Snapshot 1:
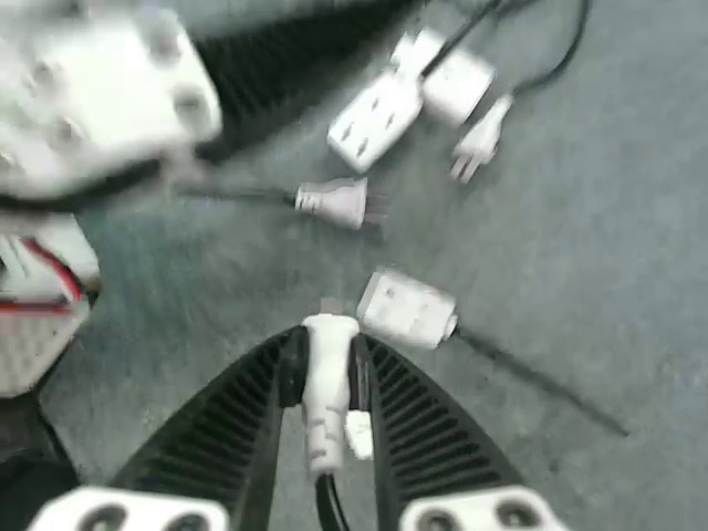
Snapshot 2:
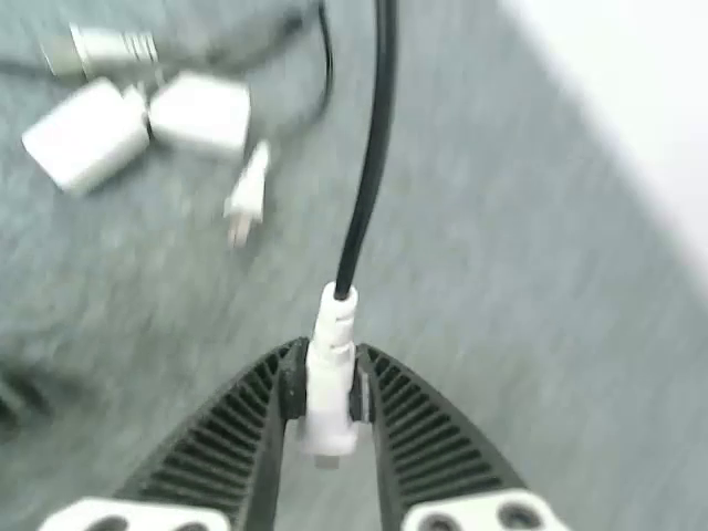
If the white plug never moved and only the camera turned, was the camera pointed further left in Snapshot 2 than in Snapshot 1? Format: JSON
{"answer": "no"}
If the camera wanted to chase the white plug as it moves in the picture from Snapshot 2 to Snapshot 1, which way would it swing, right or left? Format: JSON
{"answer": "right"}
